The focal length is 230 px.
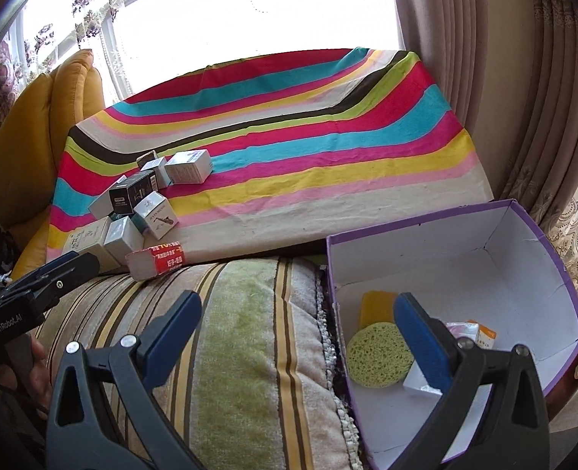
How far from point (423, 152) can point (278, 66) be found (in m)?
0.51

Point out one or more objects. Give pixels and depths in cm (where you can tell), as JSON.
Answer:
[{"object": "yellow sponge", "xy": [374, 304], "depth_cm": 26.3}, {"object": "striped sofa cushion", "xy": [248, 349], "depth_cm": 13.7}, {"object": "small white box", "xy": [416, 383], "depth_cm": 18.6}, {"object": "orange-edged packet", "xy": [481, 331]}, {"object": "round green sponge", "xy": [374, 357], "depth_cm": 22.2}, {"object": "purple box", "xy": [561, 277]}]

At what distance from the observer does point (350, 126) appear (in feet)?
1.36

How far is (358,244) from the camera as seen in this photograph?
24.7cm

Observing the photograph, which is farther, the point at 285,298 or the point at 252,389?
the point at 285,298

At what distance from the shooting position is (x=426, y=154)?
32.2 cm

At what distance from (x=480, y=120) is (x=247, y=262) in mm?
814

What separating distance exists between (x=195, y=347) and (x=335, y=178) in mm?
261

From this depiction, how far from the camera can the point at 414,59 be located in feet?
1.06

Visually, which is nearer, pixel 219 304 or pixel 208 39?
pixel 219 304

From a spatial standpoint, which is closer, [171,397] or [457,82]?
[171,397]

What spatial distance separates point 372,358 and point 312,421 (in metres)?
0.14

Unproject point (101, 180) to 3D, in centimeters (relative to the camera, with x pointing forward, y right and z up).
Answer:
(43.0, -46.8, 12.7)

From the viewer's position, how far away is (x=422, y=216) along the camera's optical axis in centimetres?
23.2

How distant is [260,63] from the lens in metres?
0.56

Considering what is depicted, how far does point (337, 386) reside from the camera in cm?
14.8

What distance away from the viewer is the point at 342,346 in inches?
6.40

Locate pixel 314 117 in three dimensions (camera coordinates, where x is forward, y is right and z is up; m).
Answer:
(0.467, 0.055, 0.258)
